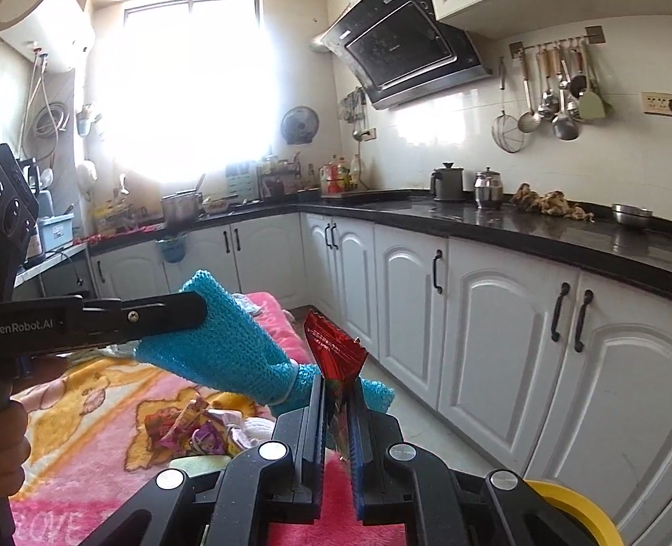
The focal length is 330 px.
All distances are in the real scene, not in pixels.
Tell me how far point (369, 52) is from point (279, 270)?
4.539 feet

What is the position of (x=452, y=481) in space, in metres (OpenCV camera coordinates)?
(0.028, 0.049, 0.064)

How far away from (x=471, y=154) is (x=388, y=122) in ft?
2.339

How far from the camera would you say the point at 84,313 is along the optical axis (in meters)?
0.096

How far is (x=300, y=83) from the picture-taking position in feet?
7.511

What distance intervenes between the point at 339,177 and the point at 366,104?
56.8cm

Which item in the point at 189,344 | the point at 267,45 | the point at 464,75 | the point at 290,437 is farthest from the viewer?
the point at 267,45

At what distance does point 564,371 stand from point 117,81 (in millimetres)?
2892

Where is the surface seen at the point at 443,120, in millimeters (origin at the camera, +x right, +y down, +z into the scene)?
(532, -777, 1471)

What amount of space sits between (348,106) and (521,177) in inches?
61.77

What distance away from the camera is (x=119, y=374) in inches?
20.95

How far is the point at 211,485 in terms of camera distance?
0.067 meters

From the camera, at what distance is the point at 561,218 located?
0.829 m

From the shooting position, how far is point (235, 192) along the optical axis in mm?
2250

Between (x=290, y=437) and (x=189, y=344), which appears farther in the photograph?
(x=189, y=344)

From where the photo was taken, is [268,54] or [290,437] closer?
[290,437]

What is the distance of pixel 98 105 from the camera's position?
1.689m

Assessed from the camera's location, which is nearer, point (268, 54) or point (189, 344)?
point (189, 344)

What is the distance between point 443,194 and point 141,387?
1343 millimetres

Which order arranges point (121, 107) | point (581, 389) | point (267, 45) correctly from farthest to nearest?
point (267, 45)
point (121, 107)
point (581, 389)

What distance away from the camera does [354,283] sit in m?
1.479

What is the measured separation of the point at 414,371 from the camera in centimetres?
112.7

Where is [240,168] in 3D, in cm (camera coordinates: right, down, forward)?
(-68.1, -76.4, 223.9)
